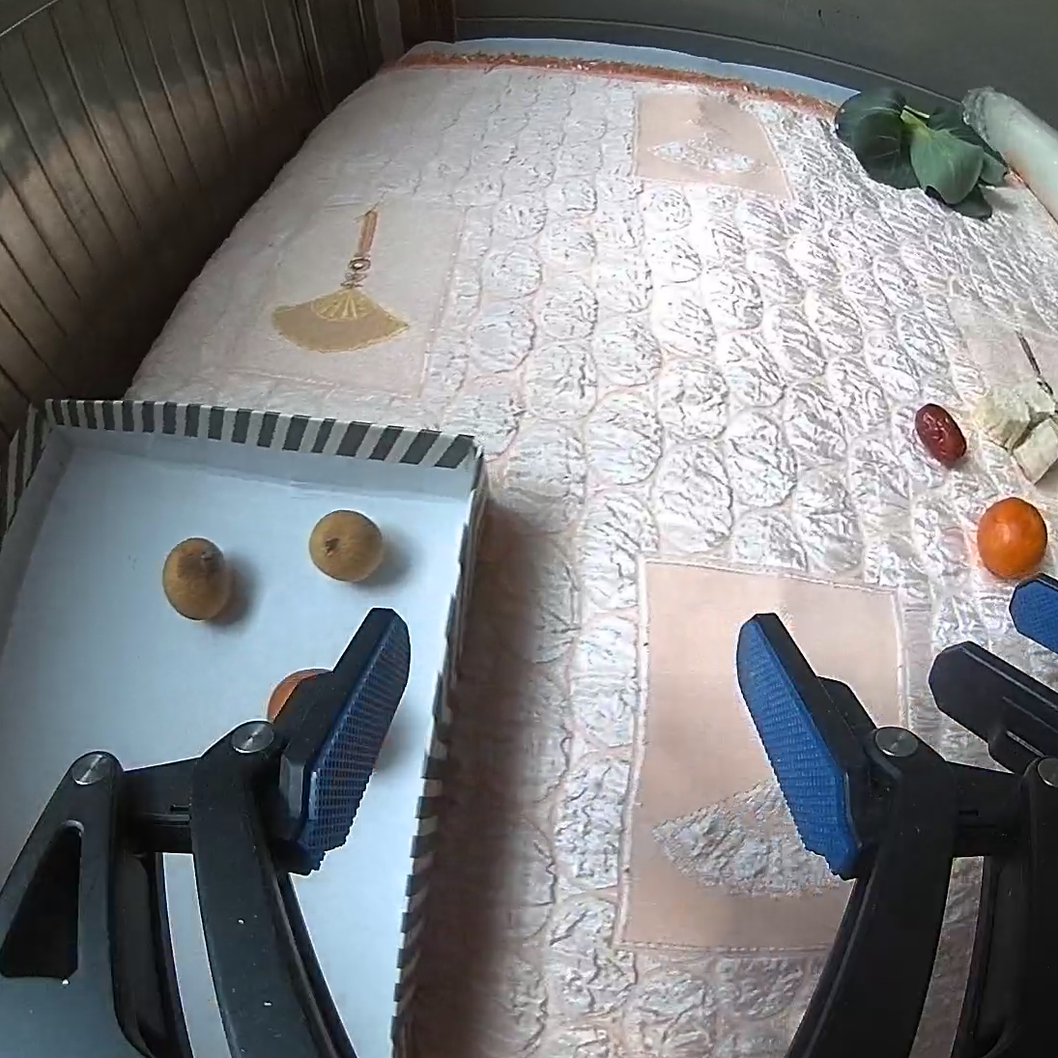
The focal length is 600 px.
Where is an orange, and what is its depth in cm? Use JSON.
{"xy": [1011, 530], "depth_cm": 18.9}
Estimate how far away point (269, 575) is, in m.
0.195
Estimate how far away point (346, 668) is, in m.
0.093
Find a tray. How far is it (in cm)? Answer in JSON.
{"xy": [93, 482], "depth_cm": 20.8}
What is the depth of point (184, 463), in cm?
21.3
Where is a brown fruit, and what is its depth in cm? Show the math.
Pixel: (345, 539)
Edge pixels: (346, 510), (346, 581)
Size in the image = 581 - 510 = 71 px
True size ~ 2.3 cm
Distance = focal length * true size / size in the image = 600 * 2.3 / 71 = 19.4 cm
